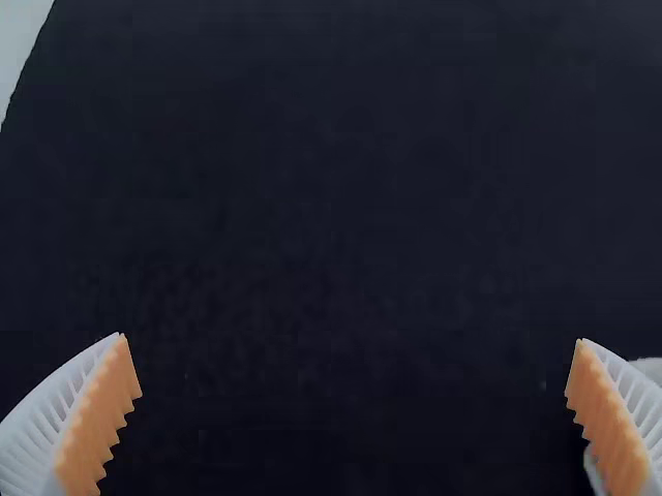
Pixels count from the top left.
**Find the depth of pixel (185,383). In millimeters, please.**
The distance between the lens and pixel (185,383) is 229 mm.

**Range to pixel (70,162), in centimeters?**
The camera sees pixel (70,162) at a depth of 28.4 cm.

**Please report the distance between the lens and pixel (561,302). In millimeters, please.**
In this image, the depth of pixel (561,302) is roughly 296 mm.

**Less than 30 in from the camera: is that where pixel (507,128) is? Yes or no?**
yes

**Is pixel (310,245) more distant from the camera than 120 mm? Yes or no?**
yes

